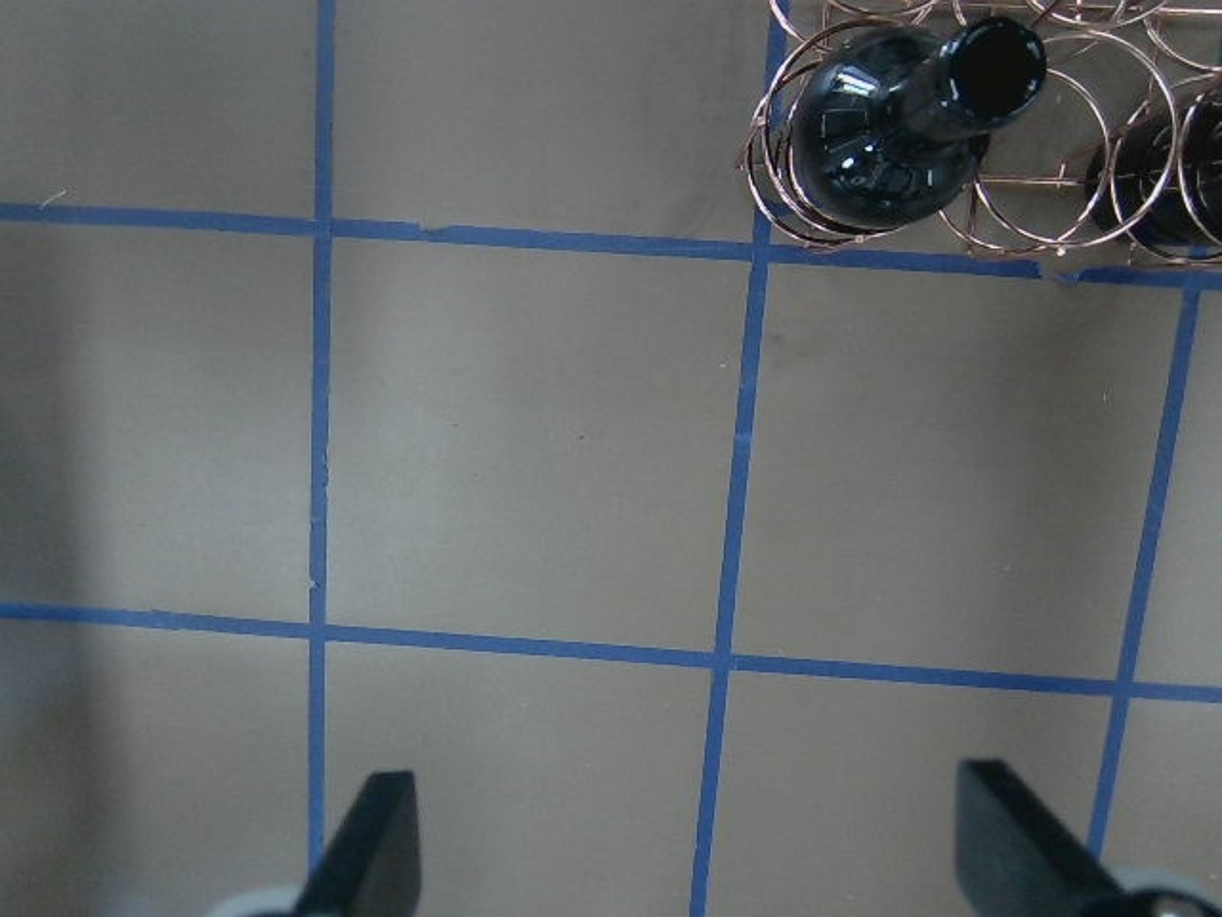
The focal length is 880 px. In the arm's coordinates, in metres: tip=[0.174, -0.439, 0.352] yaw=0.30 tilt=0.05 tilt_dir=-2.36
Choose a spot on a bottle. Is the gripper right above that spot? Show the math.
Bottle: pixel (898, 113)
Where the gripper would land: (665, 487)
Gap right in the image ≈ 0.072 m
Gap up in the image ≈ 0.151 m
Image right, in the arm's axes = (cos(yaw), sin(yaw)) = (cos(0.30), sin(0.30)) = (0.955, 0.296)
Image up, in the arm's axes = (-sin(yaw), cos(yaw)) = (-0.296, 0.955)
Move = gap right × image right + gap up × image up = 0.072 × (0.955, 0.296) + 0.151 × (-0.296, 0.955) = (0.024, 0.166) m
New position = tip + move = (0.174, -0.439) + (0.024, 0.166) = (0.198, -0.273) m
Length of the move = √(0.024² + 0.166²) = 0.168 m
Lined up (within 0.02 m)? 0.168 ≥ 0.02, so no
